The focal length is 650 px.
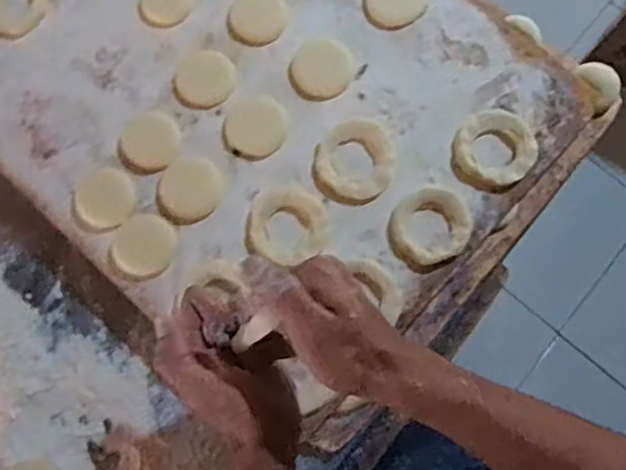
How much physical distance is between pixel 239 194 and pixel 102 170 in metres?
0.121

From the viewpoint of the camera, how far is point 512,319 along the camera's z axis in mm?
1551

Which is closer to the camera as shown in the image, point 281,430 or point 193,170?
point 281,430

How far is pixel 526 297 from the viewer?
58.83 inches

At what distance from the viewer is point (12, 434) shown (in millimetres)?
542

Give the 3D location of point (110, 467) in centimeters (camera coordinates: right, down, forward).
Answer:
(-16.7, 19.2, 54.0)

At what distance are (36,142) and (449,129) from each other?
36.4 cm

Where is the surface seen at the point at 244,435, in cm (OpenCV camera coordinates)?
(-4.4, 12.8, 41.7)

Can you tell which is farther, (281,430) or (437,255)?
(437,255)

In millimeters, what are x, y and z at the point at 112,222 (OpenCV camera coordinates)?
(-170, -11, 554)

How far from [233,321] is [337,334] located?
9.7 centimetres

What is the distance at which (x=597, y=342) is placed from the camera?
59.16 inches

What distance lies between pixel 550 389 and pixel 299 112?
1.228 meters

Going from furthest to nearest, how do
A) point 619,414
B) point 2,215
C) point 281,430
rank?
1. point 619,414
2. point 2,215
3. point 281,430

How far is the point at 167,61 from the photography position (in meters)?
0.591

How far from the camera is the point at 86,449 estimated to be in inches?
21.52

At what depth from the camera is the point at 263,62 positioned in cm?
59.0

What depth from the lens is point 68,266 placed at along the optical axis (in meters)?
0.589

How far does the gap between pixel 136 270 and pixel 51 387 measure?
4.88 inches

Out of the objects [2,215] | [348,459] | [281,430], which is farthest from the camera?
[2,215]

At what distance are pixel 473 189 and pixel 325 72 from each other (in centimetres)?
16.8

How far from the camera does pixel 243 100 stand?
581mm

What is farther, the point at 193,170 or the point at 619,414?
the point at 619,414
